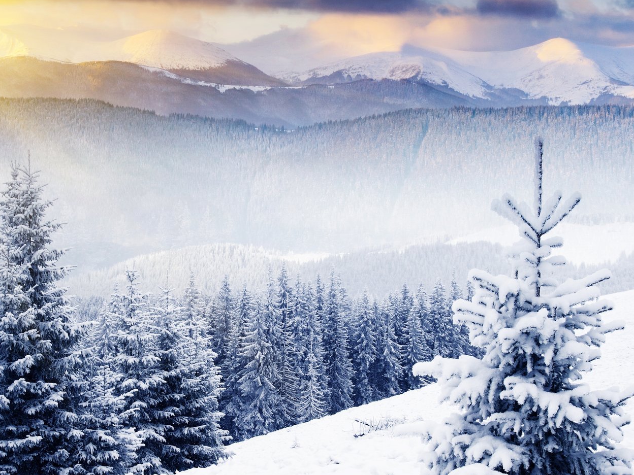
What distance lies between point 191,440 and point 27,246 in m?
9.16

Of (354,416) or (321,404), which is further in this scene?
(321,404)

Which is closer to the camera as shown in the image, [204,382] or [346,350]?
[204,382]

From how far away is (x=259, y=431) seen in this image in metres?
44.7

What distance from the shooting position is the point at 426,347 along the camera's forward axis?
61.2 m

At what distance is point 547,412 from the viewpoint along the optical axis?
16.2 feet

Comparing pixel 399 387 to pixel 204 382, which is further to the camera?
pixel 399 387

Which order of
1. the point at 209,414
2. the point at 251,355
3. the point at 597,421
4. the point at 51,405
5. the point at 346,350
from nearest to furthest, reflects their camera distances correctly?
the point at 597,421 < the point at 51,405 < the point at 209,414 < the point at 251,355 < the point at 346,350

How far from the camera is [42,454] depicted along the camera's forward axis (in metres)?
13.5

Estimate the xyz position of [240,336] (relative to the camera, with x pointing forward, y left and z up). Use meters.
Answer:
(49.64, 6.85, -8.84)

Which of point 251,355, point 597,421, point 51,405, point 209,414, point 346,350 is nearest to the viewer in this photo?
point 597,421

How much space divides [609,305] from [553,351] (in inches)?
23.0

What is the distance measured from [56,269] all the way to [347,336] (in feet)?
147

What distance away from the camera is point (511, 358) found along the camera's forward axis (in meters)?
5.20

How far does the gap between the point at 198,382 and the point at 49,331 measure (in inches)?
259

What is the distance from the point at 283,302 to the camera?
54173mm

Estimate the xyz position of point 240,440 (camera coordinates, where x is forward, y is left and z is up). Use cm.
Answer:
(4562, 630, -1675)

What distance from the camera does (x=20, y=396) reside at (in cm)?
1369

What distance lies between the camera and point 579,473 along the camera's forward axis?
505 centimetres

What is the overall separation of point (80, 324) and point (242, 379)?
33.7 metres

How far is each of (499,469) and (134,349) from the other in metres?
15.6

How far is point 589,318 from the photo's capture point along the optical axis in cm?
531

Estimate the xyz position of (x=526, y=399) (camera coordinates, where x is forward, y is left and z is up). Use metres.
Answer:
(5.07, -1.80, -1.41)
